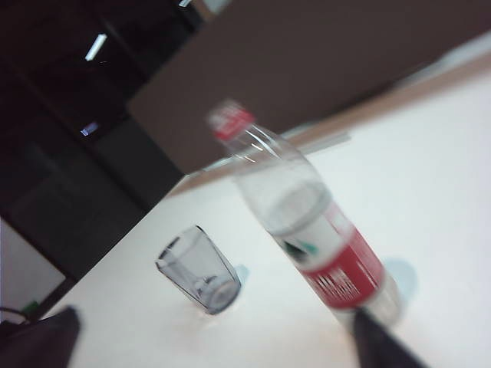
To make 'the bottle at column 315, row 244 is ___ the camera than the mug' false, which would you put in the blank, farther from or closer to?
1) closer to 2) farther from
2
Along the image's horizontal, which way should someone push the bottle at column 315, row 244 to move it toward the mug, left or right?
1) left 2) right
1
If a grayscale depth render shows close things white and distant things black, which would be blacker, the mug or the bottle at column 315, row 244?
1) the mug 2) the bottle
1
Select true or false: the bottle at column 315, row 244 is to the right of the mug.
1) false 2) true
2
